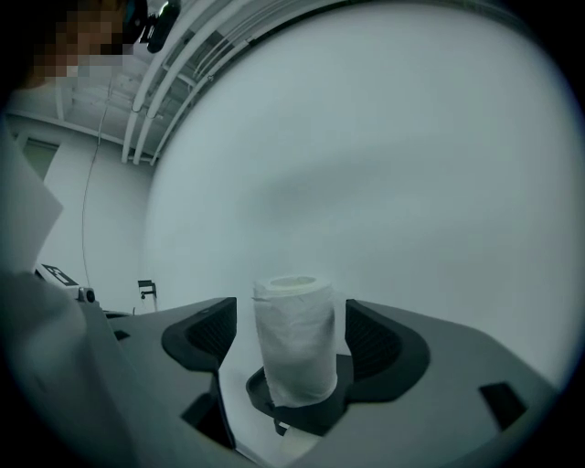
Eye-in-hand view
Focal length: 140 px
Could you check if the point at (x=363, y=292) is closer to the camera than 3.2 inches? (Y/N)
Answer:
N
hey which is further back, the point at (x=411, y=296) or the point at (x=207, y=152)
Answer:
point at (x=207, y=152)
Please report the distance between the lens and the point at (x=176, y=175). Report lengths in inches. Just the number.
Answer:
21.7
